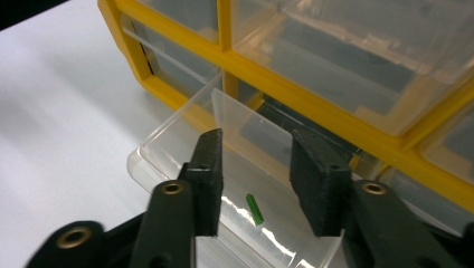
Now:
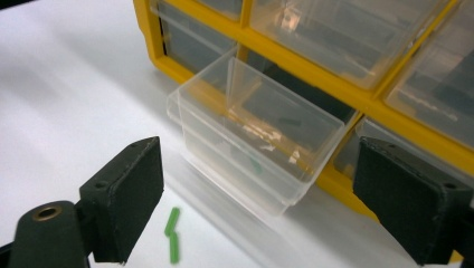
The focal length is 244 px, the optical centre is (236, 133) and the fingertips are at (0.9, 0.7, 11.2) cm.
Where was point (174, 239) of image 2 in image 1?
out of view
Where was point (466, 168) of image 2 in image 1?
out of view
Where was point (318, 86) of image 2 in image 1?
[323, 126]
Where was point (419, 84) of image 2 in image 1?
out of view
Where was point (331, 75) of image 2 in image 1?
[341, 113]
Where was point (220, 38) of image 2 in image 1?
[202, 62]
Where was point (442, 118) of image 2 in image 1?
out of view
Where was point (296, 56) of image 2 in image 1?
[294, 85]
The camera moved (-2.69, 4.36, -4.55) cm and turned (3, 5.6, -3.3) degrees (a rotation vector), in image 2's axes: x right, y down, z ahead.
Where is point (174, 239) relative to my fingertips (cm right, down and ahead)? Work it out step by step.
Match in image 1: out of view, so can't triangulate
Depth by eye ≈ 21.6 cm
Right of the camera = (x − centre x) × depth / focal length = (174 − 236) × 21.6 / 244 = -5.5 cm
Down from the camera = (y − centre y) × depth / focal length = (239 − 133) × 21.6 / 244 = 9.4 cm
From the fingertips = (right, down, depth) − fingertips = (-5.5, 9.4, 21.6) − (0.9, 0.7, 11.2) = (-6.4, 8.7, 10.4) cm
Between the fingers? no
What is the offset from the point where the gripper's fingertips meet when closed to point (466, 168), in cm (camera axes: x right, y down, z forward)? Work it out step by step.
Match in image 1: out of view, so can't triangulate
Depth by eye ≈ 15.6 cm
Right of the camera ≈ 14.9 cm
Down from the camera ≈ 2.2 cm
From the fingertips = (right, down, depth) − fingertips = (14.9, 2.2, 15.6) − (0.9, 0.7, 11.2) = (14.0, 1.5, 4.4) cm
Between the fingers? no
